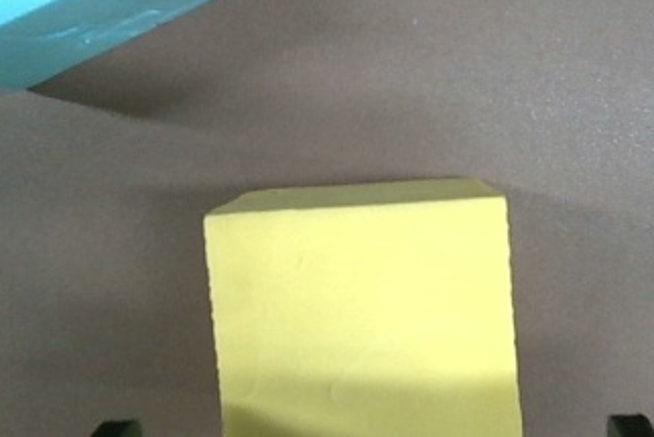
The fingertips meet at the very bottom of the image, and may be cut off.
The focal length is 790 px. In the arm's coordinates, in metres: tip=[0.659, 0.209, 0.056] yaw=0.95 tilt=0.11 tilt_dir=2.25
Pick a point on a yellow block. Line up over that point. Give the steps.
Yellow block: at (364, 320)
Where the gripper would land: (377, 425)
Gap right in the image ≈ -0.002 m
Gap up in the image ≈ 0.022 m
Image right, in the arm's axes = (cos(yaw), sin(yaw)) = (cos(0.95), sin(0.95)) = (0.582, 0.813)
Image up, in the arm's axes = (-sin(yaw), cos(yaw)) = (-0.813, 0.582)
Move = gap right × image right + gap up × image up = -0.002 × (0.582, 0.813) + 0.022 × (-0.813, 0.582) = (-0.019, 0.011) m
Target = tip + move = (0.659, 0.209) + (-0.019, 0.011) = (0.640, 0.220) m
Length of the move = √((-0.019)² + 0.011²) = 0.022 m
Lined up before the move (within 0.02 m)? 0.022 ≥ 0.02, so no
